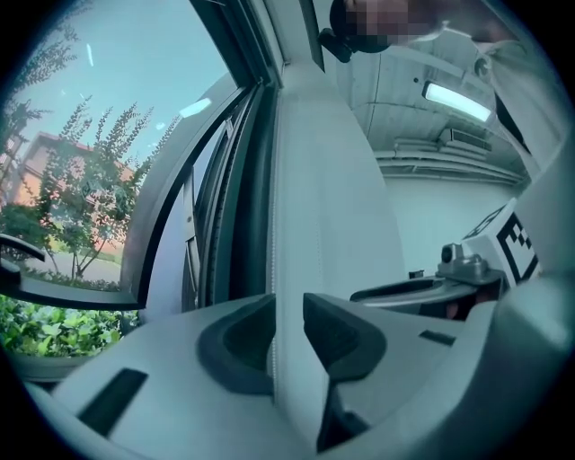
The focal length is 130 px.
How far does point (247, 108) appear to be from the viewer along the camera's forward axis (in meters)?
0.277

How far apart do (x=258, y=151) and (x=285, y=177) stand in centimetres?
8.5

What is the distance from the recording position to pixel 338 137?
0.908 ft

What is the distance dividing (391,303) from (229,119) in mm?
506

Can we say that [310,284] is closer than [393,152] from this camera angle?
Yes

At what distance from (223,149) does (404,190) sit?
2.448 m

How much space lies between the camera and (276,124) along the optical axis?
347 mm

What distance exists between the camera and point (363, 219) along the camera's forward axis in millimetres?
212

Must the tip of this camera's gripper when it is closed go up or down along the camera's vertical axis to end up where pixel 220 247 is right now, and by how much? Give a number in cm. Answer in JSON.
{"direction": "up", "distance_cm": 2.8}

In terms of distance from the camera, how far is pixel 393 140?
4.837 ft

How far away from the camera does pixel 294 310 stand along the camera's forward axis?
198mm

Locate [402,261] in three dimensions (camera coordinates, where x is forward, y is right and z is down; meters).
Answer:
(0.175, 0.182, 0.053)

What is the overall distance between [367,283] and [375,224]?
0.097 metres

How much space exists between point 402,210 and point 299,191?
213.6 cm

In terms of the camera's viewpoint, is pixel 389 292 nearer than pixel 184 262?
Yes

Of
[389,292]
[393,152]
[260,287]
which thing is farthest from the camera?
[393,152]

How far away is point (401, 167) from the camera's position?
1608 mm

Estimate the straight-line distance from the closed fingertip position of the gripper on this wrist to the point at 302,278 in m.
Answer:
0.105

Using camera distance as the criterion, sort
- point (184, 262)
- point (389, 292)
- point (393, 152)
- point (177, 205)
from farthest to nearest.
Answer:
point (393, 152)
point (177, 205)
point (184, 262)
point (389, 292)

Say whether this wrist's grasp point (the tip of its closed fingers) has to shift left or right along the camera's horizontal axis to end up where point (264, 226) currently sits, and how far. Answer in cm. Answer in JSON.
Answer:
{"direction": "left", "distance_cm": 5.0}

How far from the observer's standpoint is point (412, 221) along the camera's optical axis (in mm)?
1537

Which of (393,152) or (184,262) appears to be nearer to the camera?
(184,262)

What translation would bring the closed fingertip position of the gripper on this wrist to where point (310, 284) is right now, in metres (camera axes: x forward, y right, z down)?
(0.094, 0.027, 0.035)

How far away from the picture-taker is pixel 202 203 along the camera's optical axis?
10.24 inches

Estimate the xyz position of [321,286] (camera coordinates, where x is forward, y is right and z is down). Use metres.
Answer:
(0.199, 0.051, 0.090)

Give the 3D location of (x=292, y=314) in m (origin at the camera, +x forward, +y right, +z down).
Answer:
(0.196, 0.007, 0.139)

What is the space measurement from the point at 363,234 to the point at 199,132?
1.511 ft
